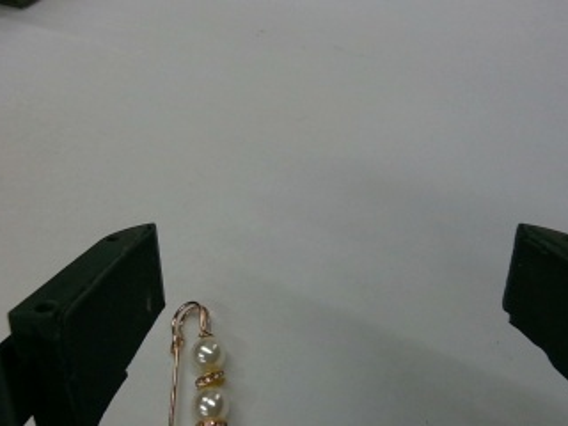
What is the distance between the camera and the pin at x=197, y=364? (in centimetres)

About 13.5 centimeters.

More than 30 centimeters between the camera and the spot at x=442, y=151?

No.

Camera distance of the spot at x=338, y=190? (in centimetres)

About 17.9 centimeters.

